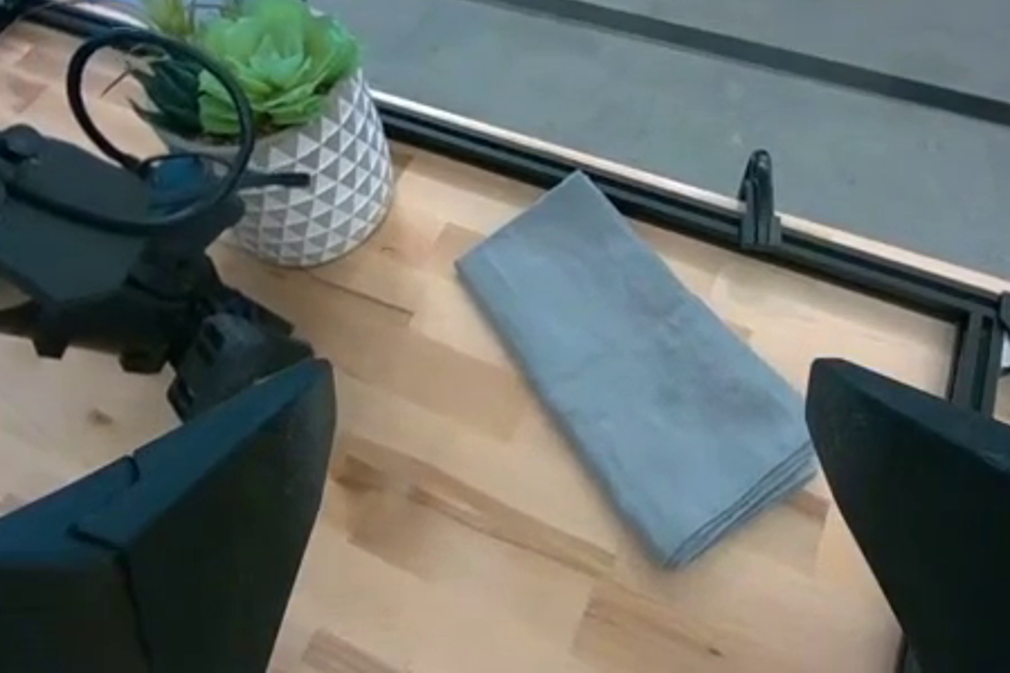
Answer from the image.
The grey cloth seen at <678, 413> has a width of 12.0 centimetres.
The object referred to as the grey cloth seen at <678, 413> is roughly 23.6 centimetres long.
